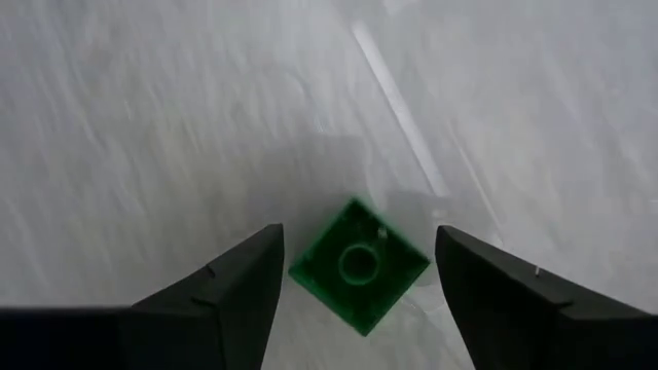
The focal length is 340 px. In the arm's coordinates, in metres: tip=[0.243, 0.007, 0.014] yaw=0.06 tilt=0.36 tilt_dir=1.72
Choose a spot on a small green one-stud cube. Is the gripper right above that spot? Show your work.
Small green one-stud cube: at (358, 265)
Spot straight below the gripper: (360, 241)
Gap right in the image ≈ 0.000 m
Gap up in the image ≈ -0.008 m
Image right, in the arm's axes = (cos(yaw), sin(yaw)) = (cos(0.06), sin(0.06)) = (0.998, 0.060)
Image up, in the arm's axes = (-sin(yaw), cos(yaw)) = (-0.060, 0.998)
Move = gap right × image right + gap up × image up = 0.000 × (0.998, 0.060) + (-0.008) × (-0.060, 0.998) = (0.000, -0.008) m
Goal = tip + move = (0.243, 0.007) + (0.000, -0.008) = (0.243, -0.001) m
Length of the move = √(0.000² + (-0.008)²) = 0.008 m
Lined up (within 0.02 m)? 0.008 < 0.02, so yes
